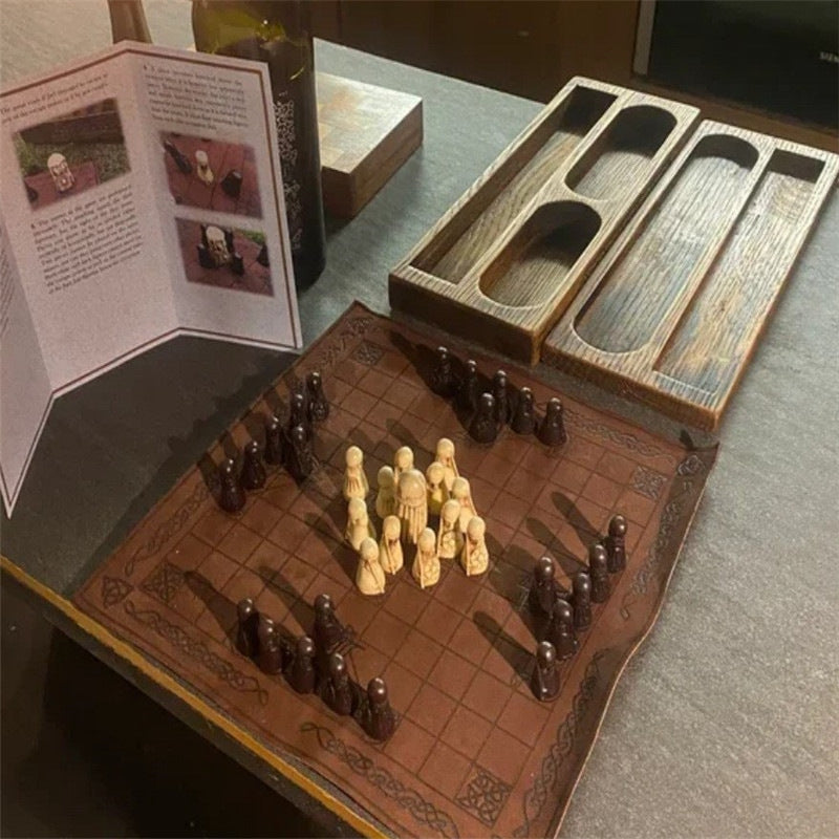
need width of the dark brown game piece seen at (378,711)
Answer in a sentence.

Width-wise, the dark brown game piece seen at (378,711) comes in at 15 mm.

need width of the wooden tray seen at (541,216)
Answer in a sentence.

Width-wise, the wooden tray seen at (541,216) comes in at 93 mm.

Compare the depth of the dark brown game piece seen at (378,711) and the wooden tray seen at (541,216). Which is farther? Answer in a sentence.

As for the dark brown game piece seen at (378,711) and the wooden tray seen at (541,216), the farther away is the wooden tray.

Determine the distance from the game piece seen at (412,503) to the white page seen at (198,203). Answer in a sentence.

The 3D distance between the game piece seen at (412,503) and the white page seen at (198,203) comes to 215 mm.

